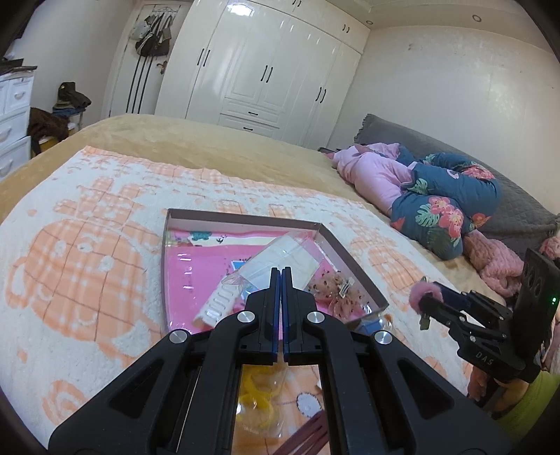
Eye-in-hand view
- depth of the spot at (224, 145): 96 cm.
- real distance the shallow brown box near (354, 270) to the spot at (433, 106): 212 cm.
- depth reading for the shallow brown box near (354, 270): 36 cm.
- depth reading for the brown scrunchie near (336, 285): 30 cm.
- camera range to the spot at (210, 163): 65 cm.
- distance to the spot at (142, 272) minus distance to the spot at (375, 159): -74 cm.
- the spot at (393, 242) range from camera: 59 cm.
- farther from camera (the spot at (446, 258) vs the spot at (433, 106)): The spot at (433, 106).
